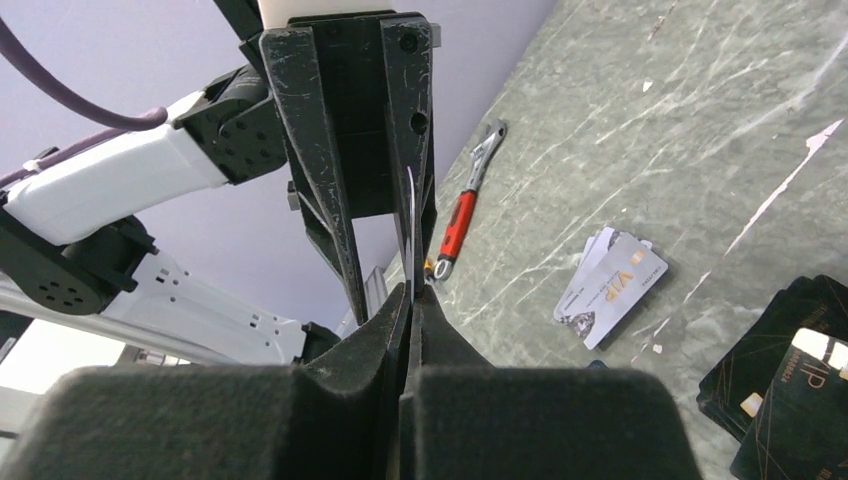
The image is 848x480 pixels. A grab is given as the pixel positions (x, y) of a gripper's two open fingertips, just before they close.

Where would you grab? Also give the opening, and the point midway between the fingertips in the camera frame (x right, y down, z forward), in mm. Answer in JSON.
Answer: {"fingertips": [[570, 277], [643, 320]], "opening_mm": 89, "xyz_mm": [139, 48, 351]}

